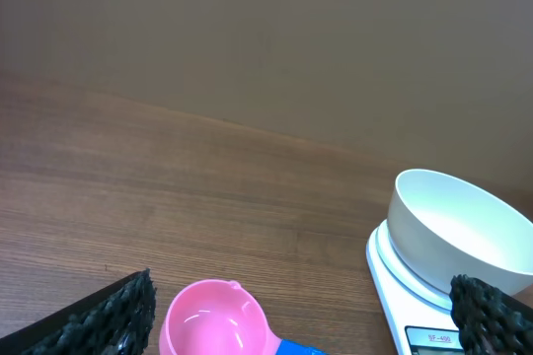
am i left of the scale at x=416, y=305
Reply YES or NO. YES.
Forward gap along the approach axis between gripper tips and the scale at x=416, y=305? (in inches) 5.9 inches in the pointing direction.
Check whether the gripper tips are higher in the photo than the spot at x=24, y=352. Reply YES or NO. YES.
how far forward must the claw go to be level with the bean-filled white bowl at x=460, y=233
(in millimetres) I'd say 257 millimetres.
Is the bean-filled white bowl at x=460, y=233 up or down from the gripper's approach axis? Move the gripper down.
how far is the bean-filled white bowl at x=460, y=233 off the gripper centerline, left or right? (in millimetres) About 187 millimetres right, I think.
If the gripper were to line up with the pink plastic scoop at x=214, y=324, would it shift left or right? That's left.
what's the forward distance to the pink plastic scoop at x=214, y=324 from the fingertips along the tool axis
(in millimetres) 96 millimetres along the approach axis.
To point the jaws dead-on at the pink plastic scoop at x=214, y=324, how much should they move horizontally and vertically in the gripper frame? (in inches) It's 2.8 inches left and 5.2 inches down.
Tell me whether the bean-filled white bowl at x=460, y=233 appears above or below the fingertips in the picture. In the picture, the bean-filled white bowl at x=460, y=233 is above the fingertips.
